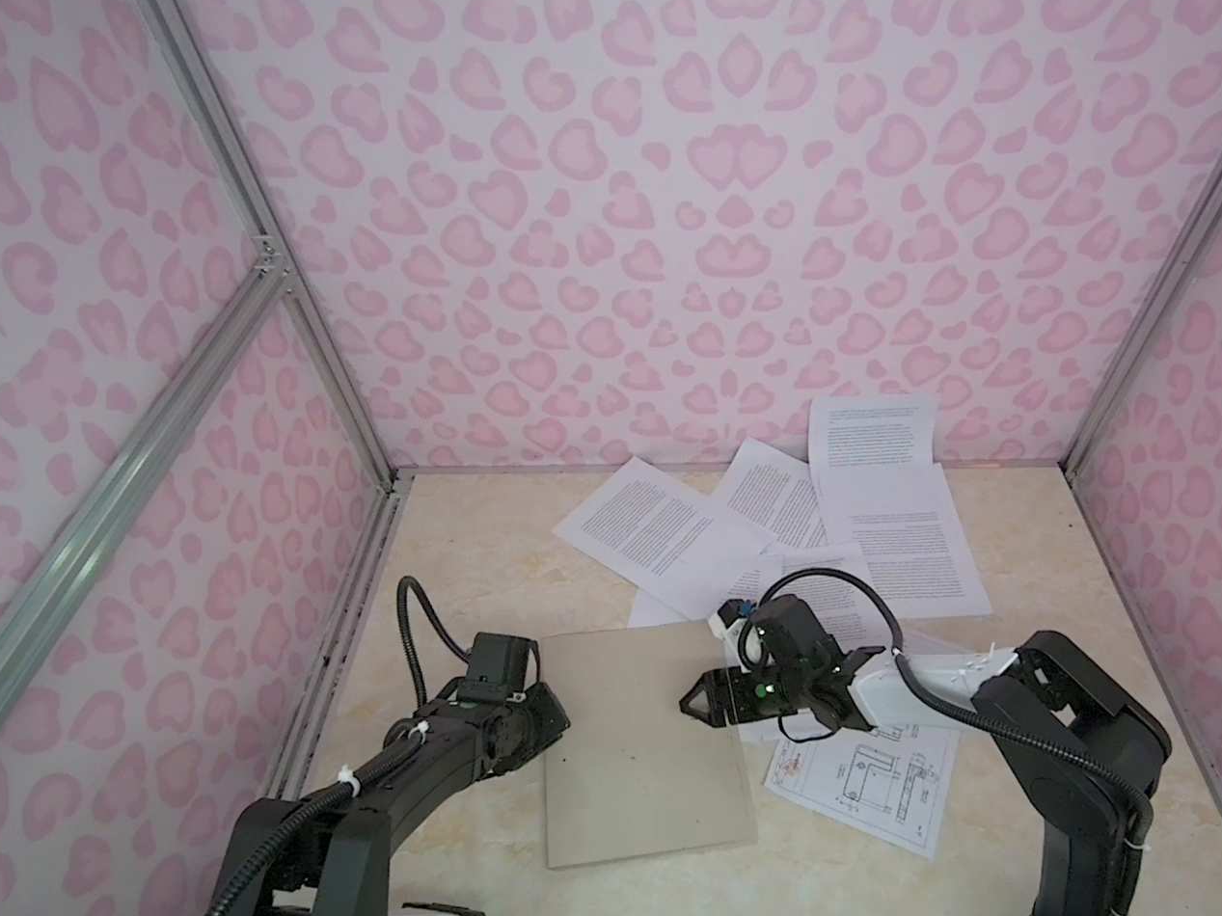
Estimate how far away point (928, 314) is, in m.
1.051
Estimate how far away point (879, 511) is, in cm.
117.6
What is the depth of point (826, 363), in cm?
111.4
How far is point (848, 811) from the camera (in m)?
0.866
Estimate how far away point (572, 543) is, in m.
1.137
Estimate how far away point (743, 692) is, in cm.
84.2
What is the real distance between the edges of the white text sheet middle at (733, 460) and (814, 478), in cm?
14.0
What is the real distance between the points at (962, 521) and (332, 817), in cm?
97.6
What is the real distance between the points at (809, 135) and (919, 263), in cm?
23.5
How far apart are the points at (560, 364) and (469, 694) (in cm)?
57.0
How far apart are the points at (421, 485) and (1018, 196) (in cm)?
99.5
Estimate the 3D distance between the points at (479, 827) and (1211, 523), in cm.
101.4
